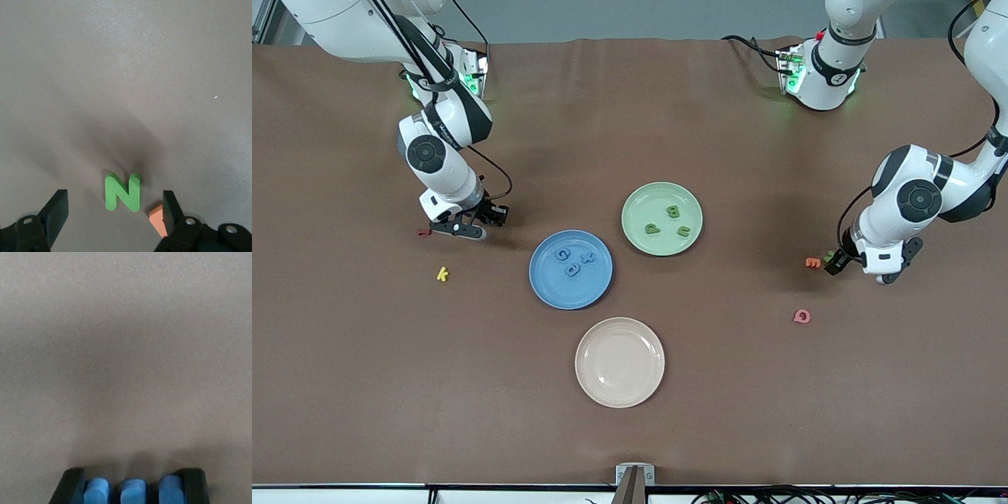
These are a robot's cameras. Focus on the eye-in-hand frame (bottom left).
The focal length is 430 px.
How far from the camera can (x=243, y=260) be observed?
13.5 centimetres

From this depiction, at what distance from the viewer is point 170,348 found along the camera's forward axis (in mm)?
145

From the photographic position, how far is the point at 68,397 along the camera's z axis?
6.04 inches

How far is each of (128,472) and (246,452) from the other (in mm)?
43

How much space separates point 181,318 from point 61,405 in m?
0.052

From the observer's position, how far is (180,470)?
15.7 centimetres

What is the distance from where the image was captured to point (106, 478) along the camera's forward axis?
0.161m

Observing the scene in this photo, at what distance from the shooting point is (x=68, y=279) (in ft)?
0.465

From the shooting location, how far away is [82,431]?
15.6 centimetres

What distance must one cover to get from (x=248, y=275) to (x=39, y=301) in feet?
0.230

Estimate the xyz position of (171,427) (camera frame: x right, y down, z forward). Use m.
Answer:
(0.017, 0.017, 0.153)

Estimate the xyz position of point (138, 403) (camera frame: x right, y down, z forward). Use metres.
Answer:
(0.005, 0.009, 0.152)

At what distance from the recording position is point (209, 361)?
0.477 feet

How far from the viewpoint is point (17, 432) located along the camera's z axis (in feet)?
0.520

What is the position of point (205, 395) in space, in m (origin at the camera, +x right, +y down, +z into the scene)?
(0.028, 0.006, 0.149)

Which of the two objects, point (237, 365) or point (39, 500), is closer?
point (237, 365)

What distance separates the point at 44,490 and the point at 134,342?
65 mm

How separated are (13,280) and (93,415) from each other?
0.054 m

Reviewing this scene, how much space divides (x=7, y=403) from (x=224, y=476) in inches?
3.24

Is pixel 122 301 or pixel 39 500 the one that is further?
pixel 39 500

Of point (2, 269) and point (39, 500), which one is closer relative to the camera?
point (2, 269)
